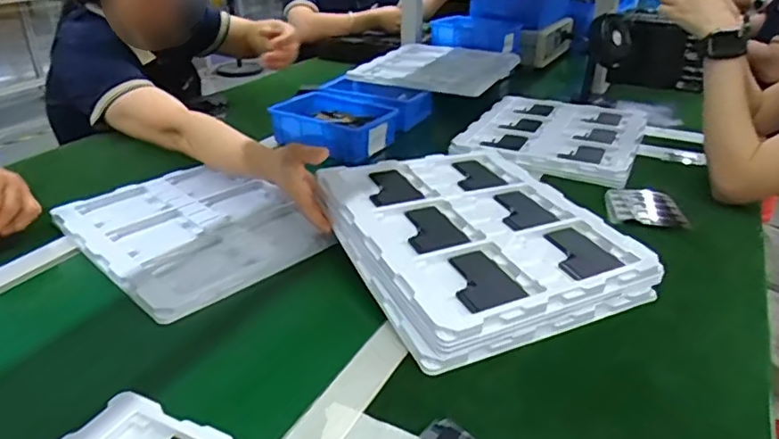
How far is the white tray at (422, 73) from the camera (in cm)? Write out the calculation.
Endpoints: (346, 76), (519, 57)
Physical span ≈ 39.1 cm
Apparent span = √((519 - 346)² + (76 - 57)²) = 174 px
Focal length ≈ 580 px
Distance = focal length · physical span / apparent span = 580 · 39.1 / 174 = 130.3 cm
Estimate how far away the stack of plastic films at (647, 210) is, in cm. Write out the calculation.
Endpoints: (605, 205), (682, 211)
Physical span ≈ 11.2 cm
Apparent span = √((682 - 605)² + (211 - 205)²) = 77 px
Distance = focal length · physical span / apparent span = 580 · 11.2 / 77 = 84.4 cm
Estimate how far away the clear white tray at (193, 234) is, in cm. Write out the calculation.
Endpoints: (50, 212), (335, 241)
Physical span ≈ 37.4 cm
Apparent span = √((335 - 50)² + (241 - 212)²) = 286 px
Distance = focal length · physical span / apparent span = 580 · 37.4 / 286 = 75.8 cm
